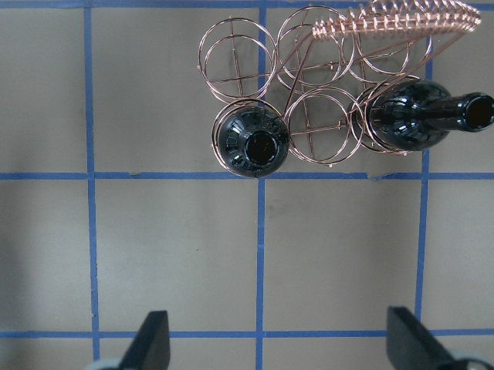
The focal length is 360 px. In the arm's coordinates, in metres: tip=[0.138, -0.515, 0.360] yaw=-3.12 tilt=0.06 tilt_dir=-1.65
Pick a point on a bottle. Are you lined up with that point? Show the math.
Bottle: at (414, 115)
Spot straight below the gripper: (256, 217)
Gap right in the picture ≈ 0.145 m
Gap up in the picture ≈ 0.116 m
Picture right, in the arm's axes = (cos(yaw), sin(yaw)) = (cos(-3.12), sin(-3.12)) = (-1.000, -0.022)
Picture up, in the arm's axes = (-sin(yaw), cos(yaw)) = (0.022, -1.000)
Move = gap right × picture right + gap up × picture up = 0.145 × (-1.000, -0.022) + 0.116 × (0.022, -1.000) = (-0.142, -0.119) m
Target = tip + move = (0.138, -0.515) + (-0.142, -0.119) = (-0.004, -0.634) m
Distance to move = √((-0.142)² + (-0.119)²) = 0.185 m
Lined up (within 0.02 m)? 0.185 ≥ 0.02, so no
